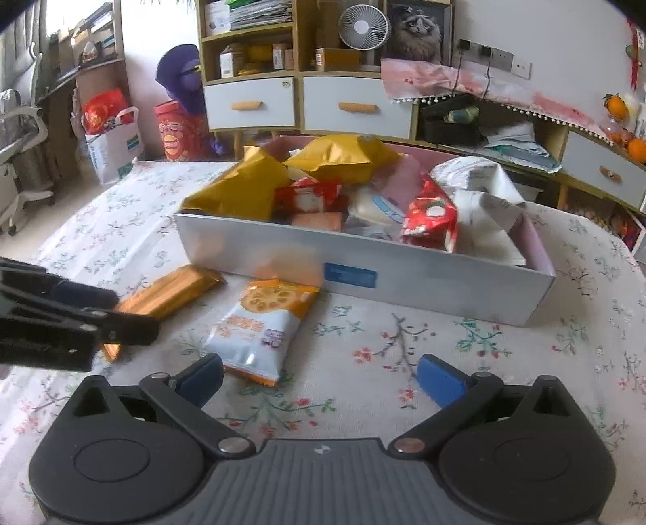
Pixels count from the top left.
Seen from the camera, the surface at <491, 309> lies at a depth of 16.2 cm.
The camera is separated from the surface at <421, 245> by 15.9 cm.
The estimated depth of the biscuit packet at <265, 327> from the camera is 15.7 cm.
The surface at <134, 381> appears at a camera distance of 14.4 cm.
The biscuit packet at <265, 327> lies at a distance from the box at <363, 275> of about 6.2 cm.
